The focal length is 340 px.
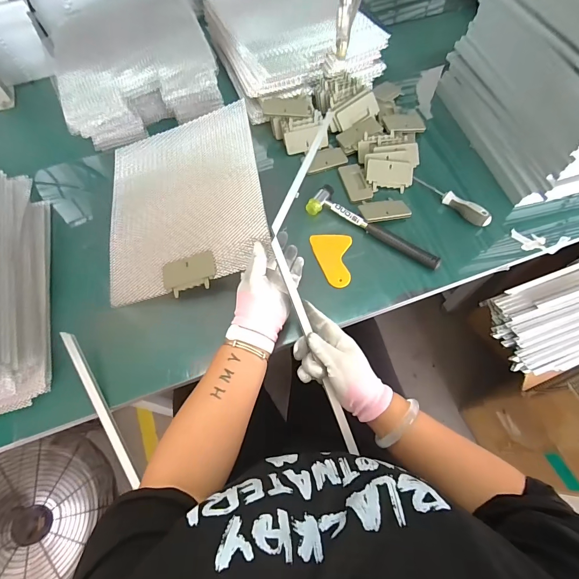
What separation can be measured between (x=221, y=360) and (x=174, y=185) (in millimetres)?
334

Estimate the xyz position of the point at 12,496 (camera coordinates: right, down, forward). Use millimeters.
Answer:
(-667, 499, 810)

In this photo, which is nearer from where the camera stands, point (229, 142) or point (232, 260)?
point (232, 260)

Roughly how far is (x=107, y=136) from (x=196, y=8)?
1.431 ft

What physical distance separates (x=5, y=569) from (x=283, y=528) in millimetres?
871

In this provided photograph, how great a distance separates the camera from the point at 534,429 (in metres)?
0.822

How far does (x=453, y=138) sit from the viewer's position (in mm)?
717

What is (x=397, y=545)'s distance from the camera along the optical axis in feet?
0.829

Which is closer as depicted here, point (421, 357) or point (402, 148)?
point (402, 148)

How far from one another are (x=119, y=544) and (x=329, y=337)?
0.305 metres

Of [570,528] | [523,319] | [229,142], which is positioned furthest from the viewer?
[523,319]

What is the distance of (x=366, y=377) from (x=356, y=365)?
0.020 meters

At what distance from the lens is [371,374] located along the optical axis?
0.445m

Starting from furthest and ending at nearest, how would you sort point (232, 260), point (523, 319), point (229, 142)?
point (523, 319)
point (229, 142)
point (232, 260)

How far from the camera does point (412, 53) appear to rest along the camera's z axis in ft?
3.634

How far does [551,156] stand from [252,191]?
464mm

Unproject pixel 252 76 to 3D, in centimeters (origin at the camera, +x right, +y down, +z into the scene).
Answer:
(-7.1, -41.3, 65.2)

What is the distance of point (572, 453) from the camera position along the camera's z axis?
2.404 feet

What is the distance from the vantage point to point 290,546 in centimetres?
25.8

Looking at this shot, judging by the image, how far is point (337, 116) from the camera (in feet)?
2.194

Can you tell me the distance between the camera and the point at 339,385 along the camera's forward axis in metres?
0.426

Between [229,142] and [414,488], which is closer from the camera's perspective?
[414,488]

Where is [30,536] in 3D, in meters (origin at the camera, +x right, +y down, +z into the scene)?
(-0.598, 0.569, 0.777)
